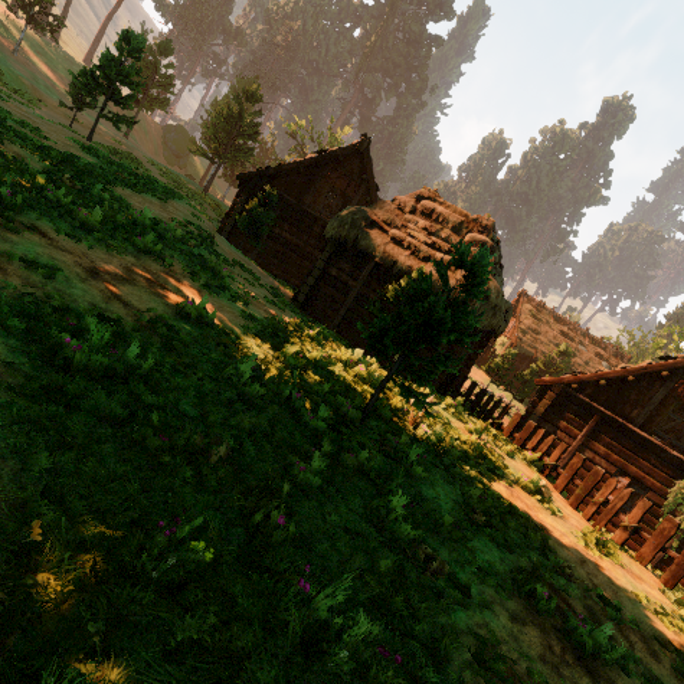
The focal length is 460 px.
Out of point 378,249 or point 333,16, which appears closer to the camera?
point 378,249

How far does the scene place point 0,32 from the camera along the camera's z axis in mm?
35487

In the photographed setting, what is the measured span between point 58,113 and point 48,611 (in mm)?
37570

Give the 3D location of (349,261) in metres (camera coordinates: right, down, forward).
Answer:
(0.23, -3.02, 17.62)

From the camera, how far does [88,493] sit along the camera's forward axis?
3336mm

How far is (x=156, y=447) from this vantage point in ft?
13.9

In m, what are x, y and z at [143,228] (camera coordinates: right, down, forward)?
(-5.29, -3.00, 12.07)

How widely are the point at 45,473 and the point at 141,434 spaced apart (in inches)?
40.3

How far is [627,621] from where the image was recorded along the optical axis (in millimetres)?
6806

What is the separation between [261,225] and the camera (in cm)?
2344

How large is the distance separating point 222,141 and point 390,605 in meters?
39.5

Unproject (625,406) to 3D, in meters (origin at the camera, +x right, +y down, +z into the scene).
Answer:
(10.52, 2.46, 17.68)

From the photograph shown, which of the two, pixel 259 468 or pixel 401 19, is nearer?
pixel 259 468

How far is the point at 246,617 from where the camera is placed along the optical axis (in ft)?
10.1

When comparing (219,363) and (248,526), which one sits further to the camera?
(219,363)

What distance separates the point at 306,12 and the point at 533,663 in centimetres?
9434

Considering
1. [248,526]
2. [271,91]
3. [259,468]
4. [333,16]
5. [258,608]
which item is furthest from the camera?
[333,16]

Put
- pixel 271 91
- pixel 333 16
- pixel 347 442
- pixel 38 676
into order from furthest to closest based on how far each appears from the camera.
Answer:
1. pixel 333 16
2. pixel 271 91
3. pixel 347 442
4. pixel 38 676

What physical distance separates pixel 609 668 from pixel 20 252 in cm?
934

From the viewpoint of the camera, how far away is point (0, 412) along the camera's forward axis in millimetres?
3521

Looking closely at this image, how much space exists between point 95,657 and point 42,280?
207 inches

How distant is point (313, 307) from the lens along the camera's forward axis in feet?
59.4

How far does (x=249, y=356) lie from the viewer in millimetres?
7688
